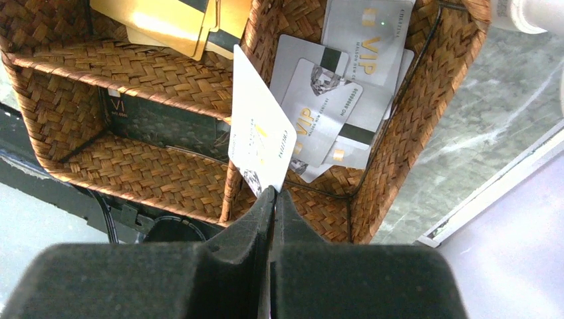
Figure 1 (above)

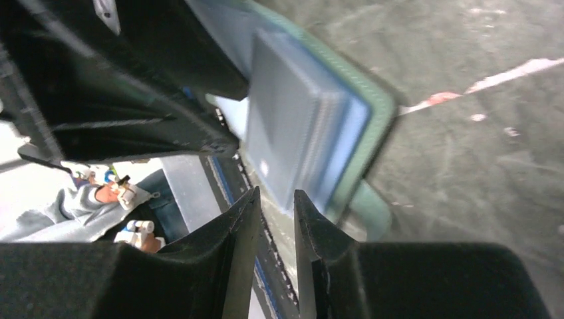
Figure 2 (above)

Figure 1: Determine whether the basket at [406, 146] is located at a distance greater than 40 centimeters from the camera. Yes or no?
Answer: No
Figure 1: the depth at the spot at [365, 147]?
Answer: 24.8 centimeters, roughly.
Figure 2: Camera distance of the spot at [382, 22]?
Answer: The camera is 9.8 centimeters from the spot at [382, 22].
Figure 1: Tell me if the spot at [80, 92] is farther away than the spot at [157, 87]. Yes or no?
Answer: Yes
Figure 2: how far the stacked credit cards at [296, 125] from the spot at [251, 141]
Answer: ~5.8 centimeters
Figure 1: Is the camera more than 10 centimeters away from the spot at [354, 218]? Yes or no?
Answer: Yes
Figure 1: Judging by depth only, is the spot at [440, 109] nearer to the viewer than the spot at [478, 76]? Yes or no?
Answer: Yes
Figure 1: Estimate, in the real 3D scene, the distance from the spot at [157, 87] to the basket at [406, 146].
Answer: It comes to 16.6 centimeters.
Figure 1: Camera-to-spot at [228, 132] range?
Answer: That's 26.7 centimeters.
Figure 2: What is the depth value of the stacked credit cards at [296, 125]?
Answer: 13.5 centimeters.
